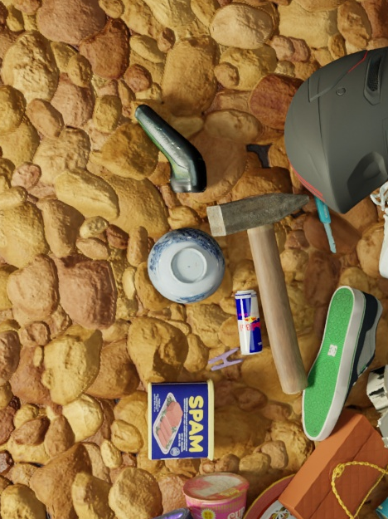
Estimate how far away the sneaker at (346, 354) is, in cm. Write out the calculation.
Edges: (361, 291), (317, 441)
True span across the line of sight: about 23.6 cm
Apparent span = sqrt((361 - 317)^2 + (441 - 291)^2) = 156 px
Focal length: about 760 px
Depth = focal length * true span / apparent span = 760 * 23.6 / 156 = 115.0 cm
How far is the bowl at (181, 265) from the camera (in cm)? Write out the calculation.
Edges: (147, 265), (225, 265)
True span across the line of sight: about 11.2 cm
Apparent span = 225 - 147 = 78 px
Depth = focal length * true span / apparent span = 760 * 11.2 / 78 = 109.1 cm
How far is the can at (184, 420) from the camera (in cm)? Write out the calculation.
Edges: (180, 382), (180, 458)
True span across the line of sight: about 11.1 cm
Apparent span = 458 - 382 = 76 px
Depth = focal length * true span / apparent span = 760 * 11.1 / 76 = 111.0 cm
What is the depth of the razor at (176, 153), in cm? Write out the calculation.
Edges: (145, 104), (191, 193)
True span across the line of sight: about 14.4 cm
Apparent span = sqrt((191 - 145)^2 + (193 - 104)^2) = 100 px
Depth = focal length * true span / apparent span = 760 * 14.4 / 100 = 109.4 cm
